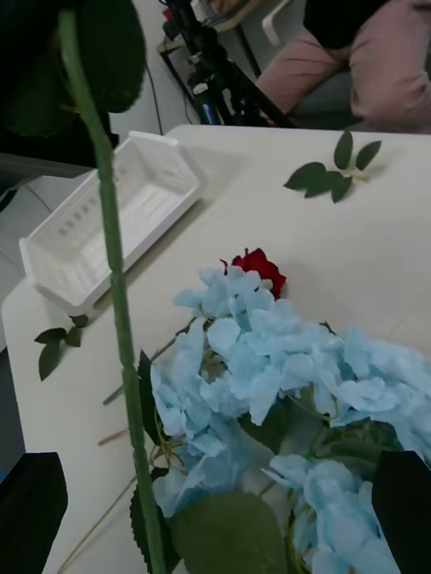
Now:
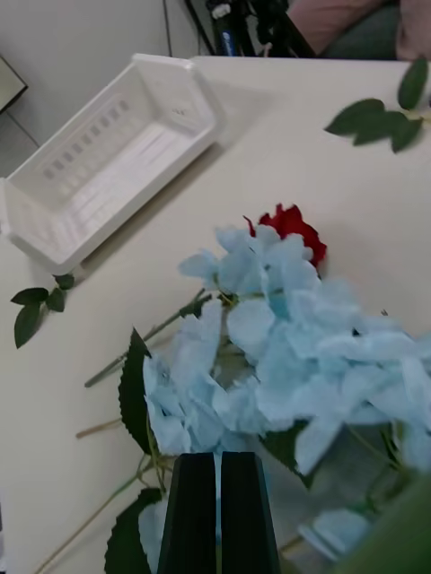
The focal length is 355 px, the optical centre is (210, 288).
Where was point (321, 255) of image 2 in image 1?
[280, 284]
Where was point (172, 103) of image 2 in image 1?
[163, 168]
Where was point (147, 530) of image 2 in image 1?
[159, 490]
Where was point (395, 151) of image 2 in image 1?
[334, 201]
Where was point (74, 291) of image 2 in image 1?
[89, 328]
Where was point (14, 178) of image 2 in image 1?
[34, 237]
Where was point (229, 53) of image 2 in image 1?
[209, 120]
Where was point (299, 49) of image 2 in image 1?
[269, 111]
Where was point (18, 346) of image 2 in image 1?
[42, 379]
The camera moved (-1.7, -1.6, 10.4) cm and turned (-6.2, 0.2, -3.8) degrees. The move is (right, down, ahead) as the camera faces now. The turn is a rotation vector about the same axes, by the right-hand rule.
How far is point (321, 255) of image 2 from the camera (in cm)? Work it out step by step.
Same point in image 1: (280, 284)
Lens distortion: small
Corrected for the turn = (280, 284) rotated by (6.2, -0.2, 3.8) degrees = (281, 250)
Parallax in x = 281 - 321 = -40 px
Pixels from centre = 281 - 210 = 71 px
Depth = (focal length * move right - pixels from centre * move ahead) / parallax = (355 * (-1.7) - 71 * 10.4) / (-40) = (-603.5 - 738.4) / (-40) = -1341.9 / (-40) = 33.5 cm
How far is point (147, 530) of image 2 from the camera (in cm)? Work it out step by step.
Same point in image 1: (159, 490)
Lens distortion: too large to triangulate
Depth: about 23.3 cm
